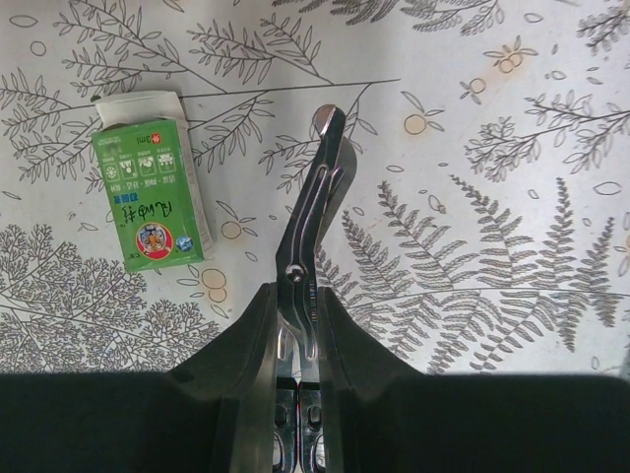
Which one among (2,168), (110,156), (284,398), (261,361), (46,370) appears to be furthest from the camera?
(46,370)

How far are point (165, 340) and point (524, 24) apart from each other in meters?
0.201

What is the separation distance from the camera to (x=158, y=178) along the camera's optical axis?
0.525 ft

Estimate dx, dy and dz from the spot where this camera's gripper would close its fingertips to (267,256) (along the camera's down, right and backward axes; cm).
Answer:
(-1.2, -1.6, -3.7)

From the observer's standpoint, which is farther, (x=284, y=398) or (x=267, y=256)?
(x=267, y=256)

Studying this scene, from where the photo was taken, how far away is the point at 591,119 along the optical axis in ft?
0.551

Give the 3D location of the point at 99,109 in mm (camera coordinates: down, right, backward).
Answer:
(-51, -86, -168)

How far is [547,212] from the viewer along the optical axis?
0.579 feet

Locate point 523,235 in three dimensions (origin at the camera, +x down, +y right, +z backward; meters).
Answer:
(-0.001, 0.087, -0.179)

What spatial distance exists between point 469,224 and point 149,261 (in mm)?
132

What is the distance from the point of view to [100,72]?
17.1 cm

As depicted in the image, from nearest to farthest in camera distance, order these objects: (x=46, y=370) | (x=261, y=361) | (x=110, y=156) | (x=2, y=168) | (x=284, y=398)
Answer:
(x=261, y=361), (x=284, y=398), (x=110, y=156), (x=2, y=168), (x=46, y=370)

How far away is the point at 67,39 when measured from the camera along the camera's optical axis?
16.8 cm

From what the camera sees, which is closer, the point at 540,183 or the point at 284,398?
the point at 284,398

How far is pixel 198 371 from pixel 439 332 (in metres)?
0.139

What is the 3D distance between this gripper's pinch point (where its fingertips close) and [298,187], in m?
0.050

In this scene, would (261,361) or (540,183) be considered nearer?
(261,361)

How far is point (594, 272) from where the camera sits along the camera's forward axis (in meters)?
0.181

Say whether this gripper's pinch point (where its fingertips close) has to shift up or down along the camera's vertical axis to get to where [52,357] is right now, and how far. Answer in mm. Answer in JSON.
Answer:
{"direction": "down", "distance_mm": 38}

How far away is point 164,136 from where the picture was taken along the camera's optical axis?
0.157m

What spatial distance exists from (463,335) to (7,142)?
0.217 m

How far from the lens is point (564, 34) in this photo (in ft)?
0.531

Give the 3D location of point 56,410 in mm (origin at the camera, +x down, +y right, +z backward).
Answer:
(13, -20, -31)

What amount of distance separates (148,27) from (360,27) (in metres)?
0.084

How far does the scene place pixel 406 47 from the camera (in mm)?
165

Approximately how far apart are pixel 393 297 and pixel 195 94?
0.392 feet

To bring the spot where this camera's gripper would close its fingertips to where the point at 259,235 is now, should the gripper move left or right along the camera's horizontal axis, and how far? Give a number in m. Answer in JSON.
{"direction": "left", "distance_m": 0.019}
